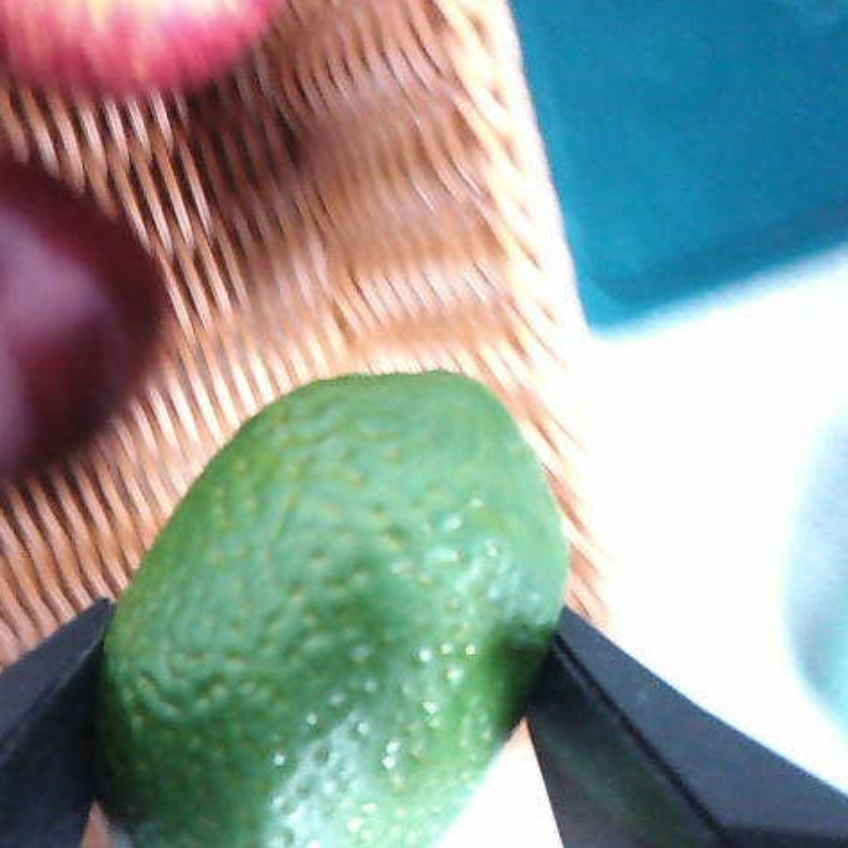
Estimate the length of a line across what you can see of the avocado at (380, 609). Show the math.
Real size ≈ 5.5 cm
Opposite edges: (115, 609), (563, 609)
Size in pixels = 563 − 115 = 448 px
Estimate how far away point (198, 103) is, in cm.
19.2
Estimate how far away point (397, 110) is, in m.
0.16
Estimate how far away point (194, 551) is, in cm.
9.1
